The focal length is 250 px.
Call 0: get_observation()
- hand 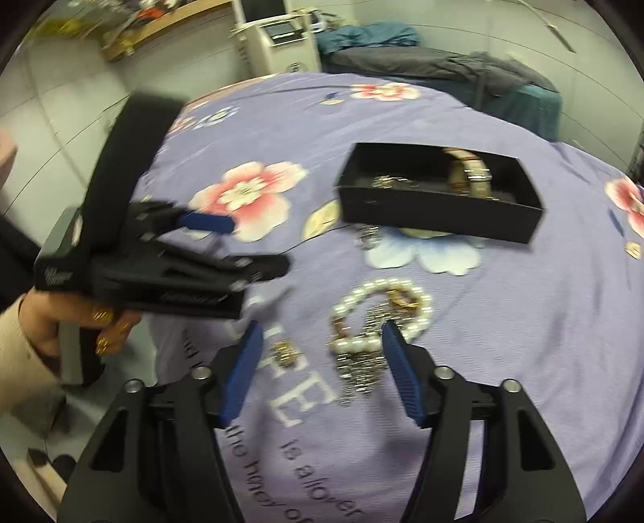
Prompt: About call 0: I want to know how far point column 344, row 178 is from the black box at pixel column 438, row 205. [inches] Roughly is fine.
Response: 4

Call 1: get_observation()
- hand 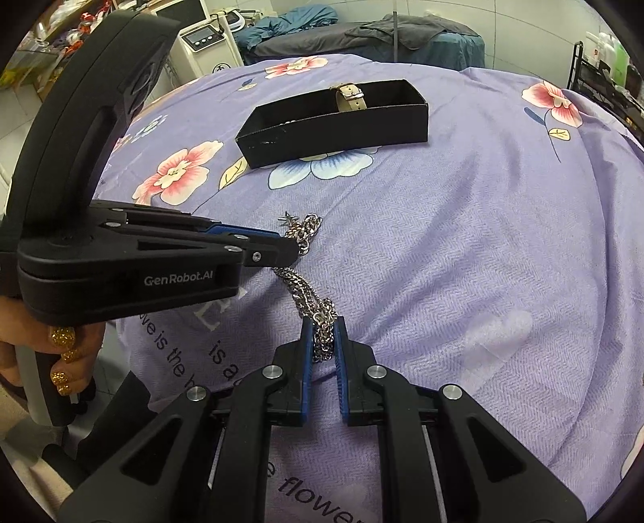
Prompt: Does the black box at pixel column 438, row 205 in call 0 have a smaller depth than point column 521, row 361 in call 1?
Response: No.

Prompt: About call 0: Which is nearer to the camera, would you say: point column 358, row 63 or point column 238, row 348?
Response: point column 238, row 348

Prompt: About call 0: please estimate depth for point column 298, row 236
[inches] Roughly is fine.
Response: 9

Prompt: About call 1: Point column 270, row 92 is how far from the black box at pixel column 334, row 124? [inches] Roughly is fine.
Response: 12

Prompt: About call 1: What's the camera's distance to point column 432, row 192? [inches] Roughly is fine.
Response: 7

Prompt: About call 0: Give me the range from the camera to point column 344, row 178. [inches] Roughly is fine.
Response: 9

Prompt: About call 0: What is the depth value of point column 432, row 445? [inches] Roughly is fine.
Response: 2

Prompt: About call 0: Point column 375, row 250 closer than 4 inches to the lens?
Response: No.

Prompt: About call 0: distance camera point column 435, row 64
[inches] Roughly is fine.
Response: 27

